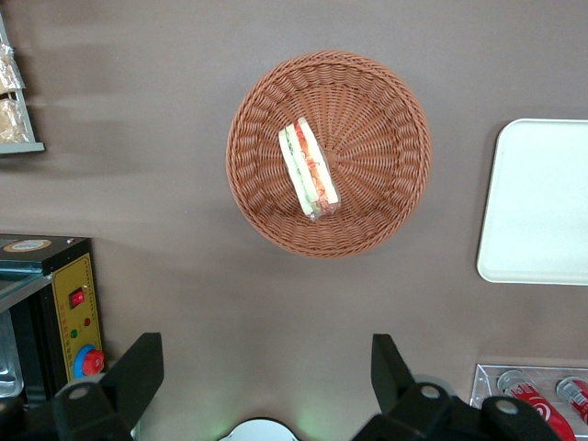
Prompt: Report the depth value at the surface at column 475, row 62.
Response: 0.519 m

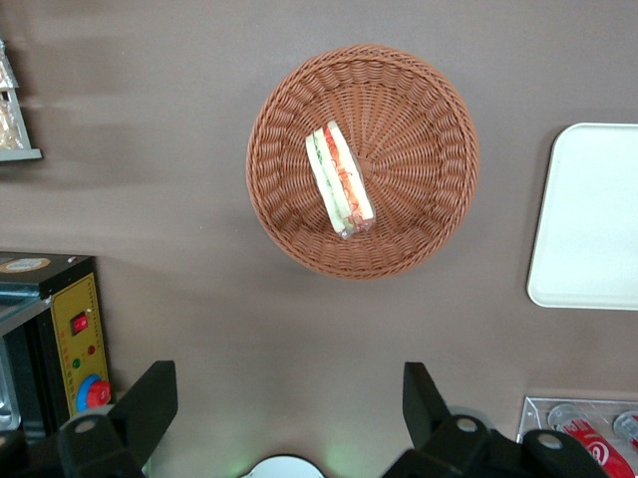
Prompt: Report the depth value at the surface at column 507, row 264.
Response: 0.574 m

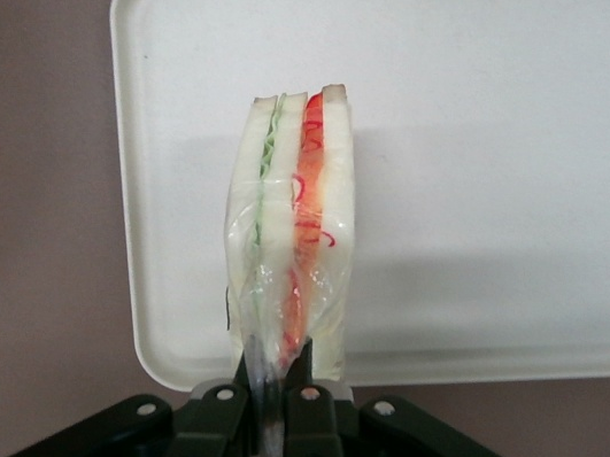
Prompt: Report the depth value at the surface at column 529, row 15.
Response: 0.269 m

